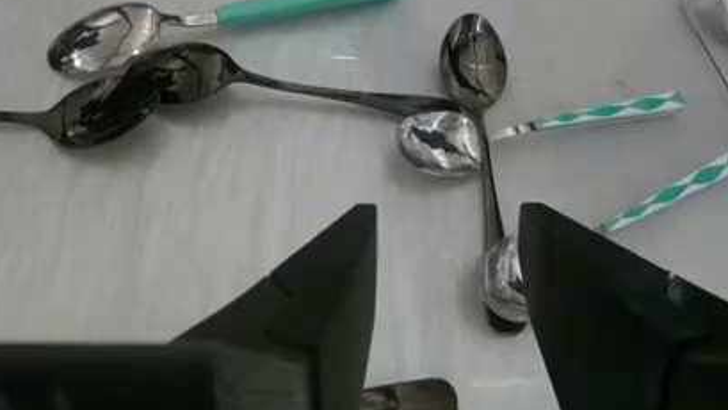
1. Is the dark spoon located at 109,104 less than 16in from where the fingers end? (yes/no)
yes
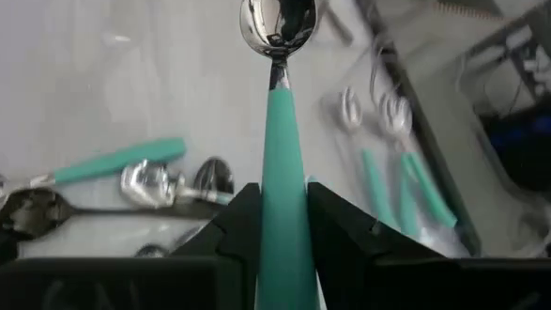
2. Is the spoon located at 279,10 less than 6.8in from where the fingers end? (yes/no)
yes
